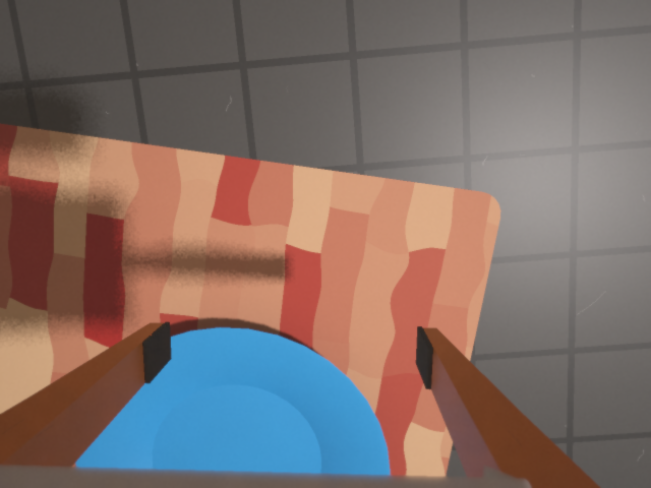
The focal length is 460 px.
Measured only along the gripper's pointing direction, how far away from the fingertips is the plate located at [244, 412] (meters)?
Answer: 0.093 meters
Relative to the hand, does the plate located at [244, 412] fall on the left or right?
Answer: Left
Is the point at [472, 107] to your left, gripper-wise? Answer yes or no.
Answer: No
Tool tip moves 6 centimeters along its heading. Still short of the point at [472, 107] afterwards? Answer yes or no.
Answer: Yes
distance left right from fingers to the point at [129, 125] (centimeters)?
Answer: Left 8.7 centimeters
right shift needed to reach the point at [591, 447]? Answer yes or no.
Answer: Yes
